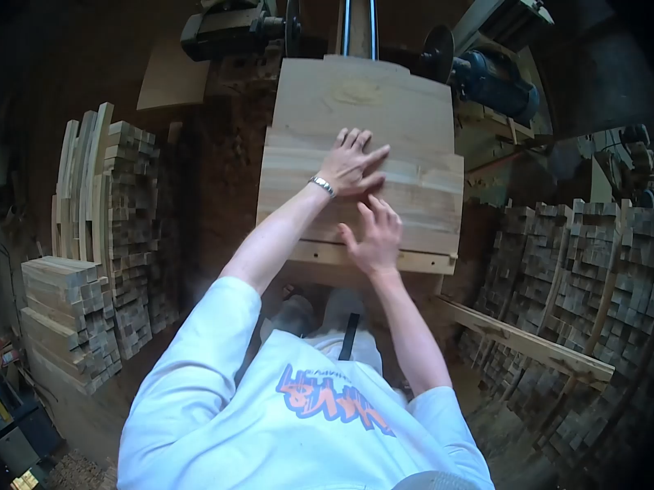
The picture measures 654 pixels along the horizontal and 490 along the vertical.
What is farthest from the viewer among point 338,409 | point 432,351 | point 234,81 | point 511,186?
point 511,186

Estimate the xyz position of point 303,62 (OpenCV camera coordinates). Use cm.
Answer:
(-5.0, -45.8, 50.6)

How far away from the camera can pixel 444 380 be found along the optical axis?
1.104ft

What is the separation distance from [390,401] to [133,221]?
3.331ft

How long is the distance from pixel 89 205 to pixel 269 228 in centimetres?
79.9

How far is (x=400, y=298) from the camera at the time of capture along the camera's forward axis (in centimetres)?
43.4

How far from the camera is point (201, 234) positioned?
4.092 feet

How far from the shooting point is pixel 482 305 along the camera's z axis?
117.8 cm

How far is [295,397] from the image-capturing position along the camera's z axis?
0.24 metres

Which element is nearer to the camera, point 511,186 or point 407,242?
point 407,242

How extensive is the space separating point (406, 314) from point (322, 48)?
99.8cm

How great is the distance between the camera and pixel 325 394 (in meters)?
0.26

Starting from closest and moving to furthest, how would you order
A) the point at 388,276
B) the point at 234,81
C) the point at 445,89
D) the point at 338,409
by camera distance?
the point at 338,409
the point at 388,276
the point at 445,89
the point at 234,81

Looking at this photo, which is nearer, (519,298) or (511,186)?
(519,298)

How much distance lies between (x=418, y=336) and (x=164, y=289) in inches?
45.29

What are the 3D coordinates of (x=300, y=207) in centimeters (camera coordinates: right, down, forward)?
(-4.1, -5.8, 38.9)

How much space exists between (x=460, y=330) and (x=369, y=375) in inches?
44.45

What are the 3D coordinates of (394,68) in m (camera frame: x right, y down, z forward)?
(0.186, -0.467, 0.528)

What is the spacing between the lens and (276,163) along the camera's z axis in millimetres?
493

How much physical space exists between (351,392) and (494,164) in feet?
5.43

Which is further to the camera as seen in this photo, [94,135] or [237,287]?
[94,135]

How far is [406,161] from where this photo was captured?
502 millimetres

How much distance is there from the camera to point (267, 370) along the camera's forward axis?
265 millimetres
